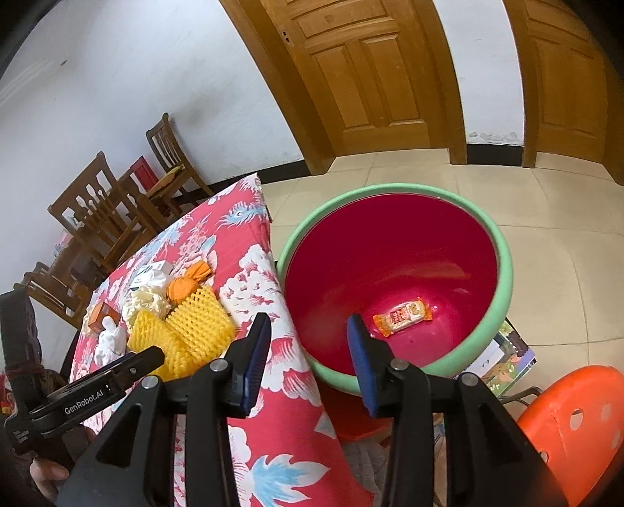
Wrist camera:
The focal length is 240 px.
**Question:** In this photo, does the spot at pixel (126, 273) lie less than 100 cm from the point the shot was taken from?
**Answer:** yes

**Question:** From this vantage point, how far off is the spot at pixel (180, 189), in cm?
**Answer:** 193.7 cm

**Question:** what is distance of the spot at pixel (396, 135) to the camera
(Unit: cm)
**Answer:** 127.9 cm

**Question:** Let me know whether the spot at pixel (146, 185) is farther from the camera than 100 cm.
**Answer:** yes

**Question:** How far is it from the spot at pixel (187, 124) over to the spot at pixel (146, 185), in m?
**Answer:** 0.953 m

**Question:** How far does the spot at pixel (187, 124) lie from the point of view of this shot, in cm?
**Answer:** 146.4 cm

